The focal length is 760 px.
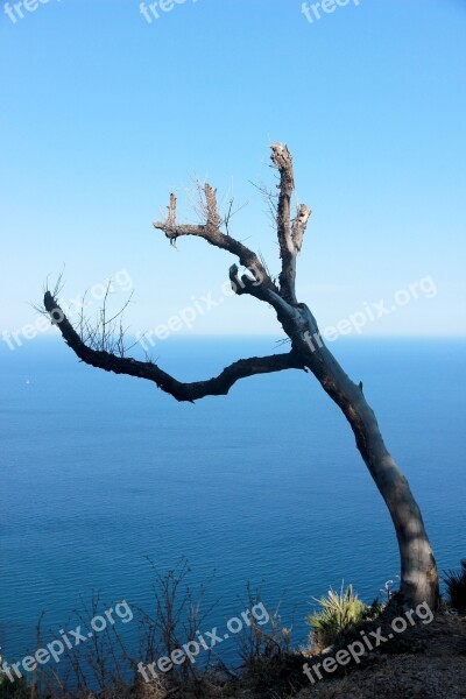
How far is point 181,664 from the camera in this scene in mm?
5965

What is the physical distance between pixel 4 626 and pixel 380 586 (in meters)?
11.5

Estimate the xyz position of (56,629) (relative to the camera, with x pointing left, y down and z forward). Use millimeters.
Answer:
(4571, 7256, 19766)

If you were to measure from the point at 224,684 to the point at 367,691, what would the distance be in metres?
1.32

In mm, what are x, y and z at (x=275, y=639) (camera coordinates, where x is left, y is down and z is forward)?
(-358, 2436, 6422)

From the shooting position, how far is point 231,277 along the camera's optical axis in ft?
25.8

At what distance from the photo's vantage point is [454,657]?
5.79 meters

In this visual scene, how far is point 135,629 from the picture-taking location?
19453mm

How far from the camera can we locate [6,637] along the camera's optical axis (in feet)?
63.4

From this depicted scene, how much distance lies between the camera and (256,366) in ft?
25.7

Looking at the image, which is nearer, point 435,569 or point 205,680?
point 205,680

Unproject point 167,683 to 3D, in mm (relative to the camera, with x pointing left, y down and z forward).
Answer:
(516, 2615, 5980)

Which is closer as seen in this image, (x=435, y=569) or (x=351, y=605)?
(x=435, y=569)

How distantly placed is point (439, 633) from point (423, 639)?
239mm

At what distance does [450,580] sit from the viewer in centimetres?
824

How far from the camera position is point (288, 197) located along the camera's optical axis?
8.06 m

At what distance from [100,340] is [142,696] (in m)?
3.45

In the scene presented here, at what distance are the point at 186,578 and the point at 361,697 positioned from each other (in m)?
21.1

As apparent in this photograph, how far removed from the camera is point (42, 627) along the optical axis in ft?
67.9

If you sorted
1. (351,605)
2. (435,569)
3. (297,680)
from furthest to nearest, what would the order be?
(351,605), (435,569), (297,680)

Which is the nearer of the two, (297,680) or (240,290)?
(297,680)

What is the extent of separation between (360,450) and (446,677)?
2.55 m

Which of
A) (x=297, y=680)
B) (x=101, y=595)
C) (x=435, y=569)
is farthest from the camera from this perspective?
(x=101, y=595)
